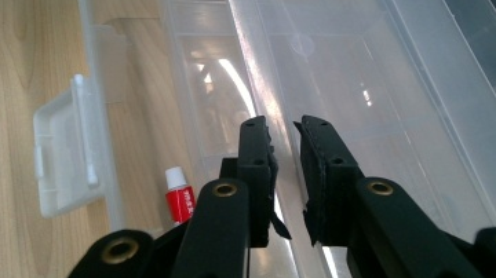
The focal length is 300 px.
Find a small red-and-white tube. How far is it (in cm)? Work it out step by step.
Location: (181, 198)
Opposite edges: (167, 198), (192, 191)
Size in the image = sqrt((192 - 167)^2 + (198 - 191)^2) = 26 px
Physical size: about 2.0 cm
Depth = focal length * physical size / size in the image = 300 * 2.0 / 26 = 23.1 cm
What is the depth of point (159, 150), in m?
0.261
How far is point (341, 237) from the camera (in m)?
0.078
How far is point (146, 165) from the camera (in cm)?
25.2
